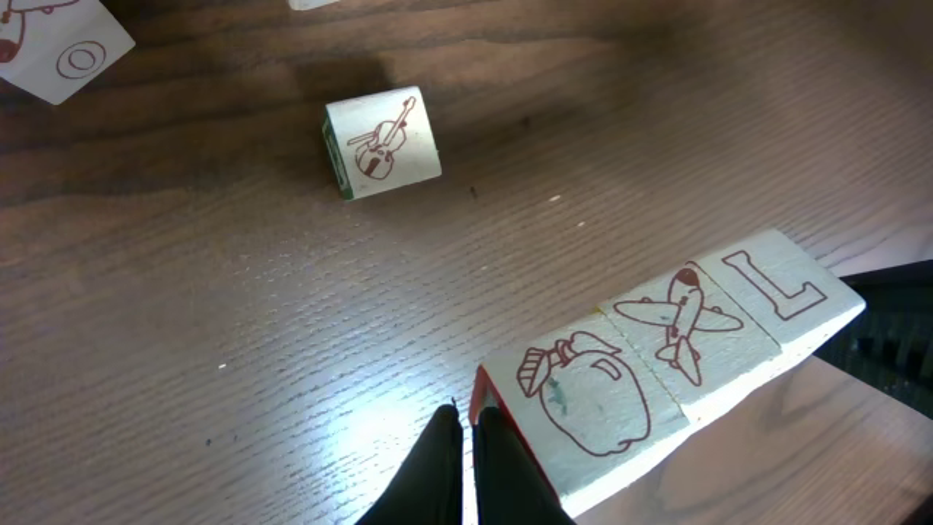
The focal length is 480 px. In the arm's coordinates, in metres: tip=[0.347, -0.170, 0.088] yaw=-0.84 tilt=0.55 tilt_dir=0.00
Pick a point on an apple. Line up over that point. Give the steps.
Apple: pixel (598, 401)
Spot straight below the gripper: (373, 336)
Gap right in the image ≈ 0.020 m
Gap up in the image ≈ 0.009 m, after correcting for the viewing angle (in raw pixels, the point is below the landing spot)
Image right, in the arm's axes = (cos(yaw), sin(yaw)) = (cos(-0.84), sin(-0.84)) = (0.667, -0.745)
Image up, in the arm's axes = (-sin(yaw), cos(yaw)) = (0.745, 0.667)
Move = gap right × image right + gap up × image up = 0.020 × (0.667, -0.745) + 0.009 × (0.745, 0.667) = (0.020, -0.009) m
New position = tip + move = (0.347, -0.170) + (0.020, -0.009) = (0.367, -0.179) m
Distance to move = √(0.020² + (-0.009)²) = 0.022 m
Already lined up (within 0.02 m)? 0.022 ≥ 0.02, so no
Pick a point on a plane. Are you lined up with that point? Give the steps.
Plane: pixel (678, 324)
Spot straight below the gripper: (373, 336)
Gap right in the image ≈ 0.044 m
Gap up in the image ≈ 0.021 m
Image right, in the arm's axes = (cos(yaw), sin(yaw)) = (cos(-0.84), sin(-0.84)) = (0.667, -0.745)
Image up, in the arm's axes = (-sin(yaw), cos(yaw)) = (0.745, 0.667)
Move = gap right × image right + gap up × image up = 0.044 × (0.667, -0.745) + 0.021 × (0.745, 0.667) = (0.045, -0.019) m
New position = tip + move = (0.347, -0.170) + (0.045, -0.019) = (0.392, -0.189) m
Distance to move = √(0.045² + (-0.019)²) = 0.049 m
Lined up (within 0.02 m)? 0.049 ≥ 0.02, so no
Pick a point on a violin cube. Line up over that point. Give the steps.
Violin cube: pixel (382, 142)
Spot straight below the gripper: (373, 336)
Gap right in the image ≈ -0.003 m
Gap up in the image ≈ 0.069 m
Image right, in the arm's axes = (cos(yaw), sin(yaw)) = (cos(-0.84), sin(-0.84)) = (0.667, -0.745)
Image up, in the arm's axes = (-sin(yaw), cos(yaw)) = (0.745, 0.667)
Move = gap right × image right + gap up × image up = -0.003 × (0.667, -0.745) + 0.069 × (0.745, 0.667) = (0.049, 0.048) m
New position = tip + move = (0.347, -0.170) + (0.049, 0.048) = (0.396, -0.122) m
Distance to move = √(0.049² + 0.048²) = 0.069 m
Already lined up (within 0.02 m)? 0.069 ≥ 0.02, so no
